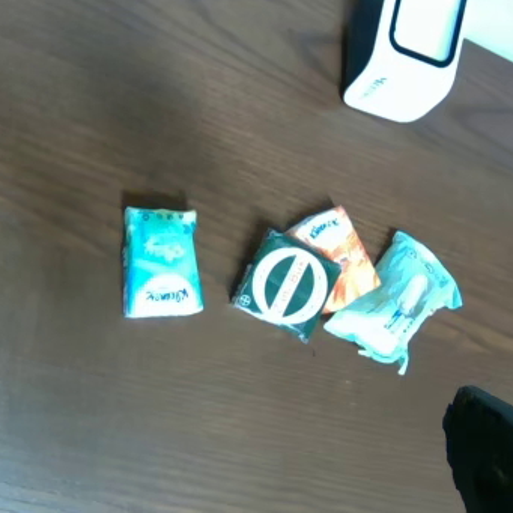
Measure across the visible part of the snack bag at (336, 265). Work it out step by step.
Real size ≈ 7.3 cm
Edge pixels: (312, 217), (354, 300)
Size in the image = √((354 − 312)² + (300 − 217)²) = 93 px
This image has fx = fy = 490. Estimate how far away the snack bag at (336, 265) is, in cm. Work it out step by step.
Depth = focal length × real size ÷ size in the image = 490 × 7.3 ÷ 93 = 38.5 cm
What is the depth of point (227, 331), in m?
0.37
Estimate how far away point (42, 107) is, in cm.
36.2
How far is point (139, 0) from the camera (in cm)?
41.1
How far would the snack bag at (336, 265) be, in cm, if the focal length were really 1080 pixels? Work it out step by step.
Depth = focal length × real size ÷ size in the image = 1080 × 7.3 ÷ 93 = 84.8 cm
